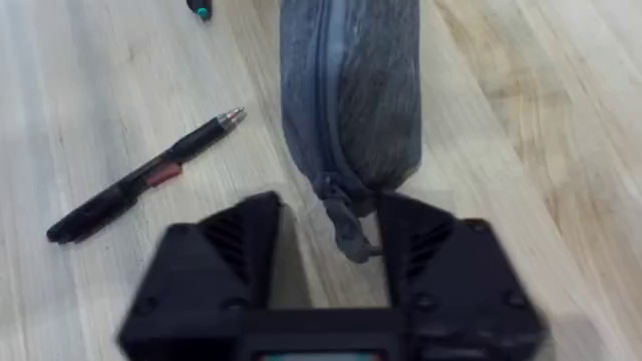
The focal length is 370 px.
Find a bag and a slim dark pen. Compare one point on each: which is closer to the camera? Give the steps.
Bag: pixel (351, 91), depth ≈ 15.4 cm
Slim dark pen: pixel (92, 216), depth ≈ 22.8 cm
Compare the depths: 15.4 < 22.8
Closer: bag
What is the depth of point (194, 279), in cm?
12.0
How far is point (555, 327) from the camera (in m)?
0.20
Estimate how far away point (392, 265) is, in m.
0.13
